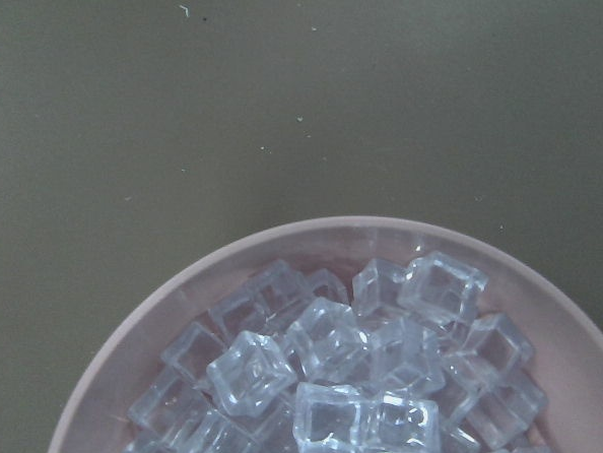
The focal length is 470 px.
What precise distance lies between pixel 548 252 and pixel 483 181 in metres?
0.05

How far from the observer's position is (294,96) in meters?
0.25

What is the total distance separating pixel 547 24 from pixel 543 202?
0.10m

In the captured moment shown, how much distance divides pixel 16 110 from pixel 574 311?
27.0 cm

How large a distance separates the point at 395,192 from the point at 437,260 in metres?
0.09

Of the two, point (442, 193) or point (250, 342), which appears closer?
point (250, 342)

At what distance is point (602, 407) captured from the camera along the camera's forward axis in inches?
6.49

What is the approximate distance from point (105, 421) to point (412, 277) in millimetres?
122

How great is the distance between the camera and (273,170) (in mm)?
249

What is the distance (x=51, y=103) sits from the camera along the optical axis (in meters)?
0.25

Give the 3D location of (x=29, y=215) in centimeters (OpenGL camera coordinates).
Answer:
(-14.1, 0.6, -24.3)

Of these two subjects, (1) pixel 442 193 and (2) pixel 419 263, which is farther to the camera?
(1) pixel 442 193

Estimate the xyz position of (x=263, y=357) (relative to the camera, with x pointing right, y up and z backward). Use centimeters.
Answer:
(-1.4, -4.8, -17.4)

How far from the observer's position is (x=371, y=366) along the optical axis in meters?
0.18

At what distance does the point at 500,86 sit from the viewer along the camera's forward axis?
25.6 centimetres

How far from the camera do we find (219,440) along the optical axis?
7.24 inches

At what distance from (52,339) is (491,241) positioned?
0.770ft

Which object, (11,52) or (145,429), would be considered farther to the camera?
(11,52)

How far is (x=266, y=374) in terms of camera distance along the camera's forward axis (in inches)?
6.79

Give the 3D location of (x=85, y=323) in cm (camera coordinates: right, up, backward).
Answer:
(-11.1, -5.0, -24.1)

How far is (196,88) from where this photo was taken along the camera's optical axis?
25.0 cm
